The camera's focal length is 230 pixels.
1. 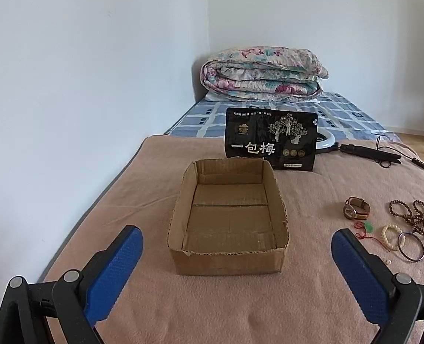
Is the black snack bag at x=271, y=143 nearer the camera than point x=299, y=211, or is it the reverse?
Point x=299, y=211.
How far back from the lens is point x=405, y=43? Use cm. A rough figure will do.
About 116 centimetres.
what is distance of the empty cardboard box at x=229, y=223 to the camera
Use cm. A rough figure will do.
About 41 centimetres.
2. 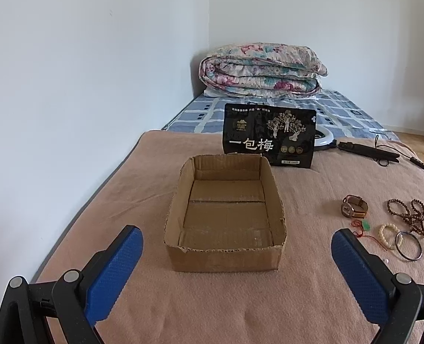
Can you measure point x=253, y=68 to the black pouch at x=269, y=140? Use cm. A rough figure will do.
About 81 centimetres.
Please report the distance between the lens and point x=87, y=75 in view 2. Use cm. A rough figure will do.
About 44 centimetres.
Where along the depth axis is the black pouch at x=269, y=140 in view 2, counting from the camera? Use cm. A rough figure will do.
About 55 centimetres.
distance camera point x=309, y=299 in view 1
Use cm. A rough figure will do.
About 26 centimetres.
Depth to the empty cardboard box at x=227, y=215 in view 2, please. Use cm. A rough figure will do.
About 42 centimetres.
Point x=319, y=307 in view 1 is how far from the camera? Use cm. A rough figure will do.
About 25 centimetres.
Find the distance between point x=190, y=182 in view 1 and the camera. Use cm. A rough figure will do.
About 48 centimetres.
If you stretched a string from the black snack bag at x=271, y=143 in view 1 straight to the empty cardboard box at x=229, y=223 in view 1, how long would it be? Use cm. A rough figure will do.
About 25 centimetres.
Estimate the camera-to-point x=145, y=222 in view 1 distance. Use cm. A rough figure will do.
About 43 centimetres.
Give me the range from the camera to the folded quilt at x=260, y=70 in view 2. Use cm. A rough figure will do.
About 117 centimetres.
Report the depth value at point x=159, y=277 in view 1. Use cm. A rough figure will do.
About 32 centimetres.
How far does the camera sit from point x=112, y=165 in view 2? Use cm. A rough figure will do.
About 59 centimetres.
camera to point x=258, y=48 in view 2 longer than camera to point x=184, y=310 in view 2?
Yep.
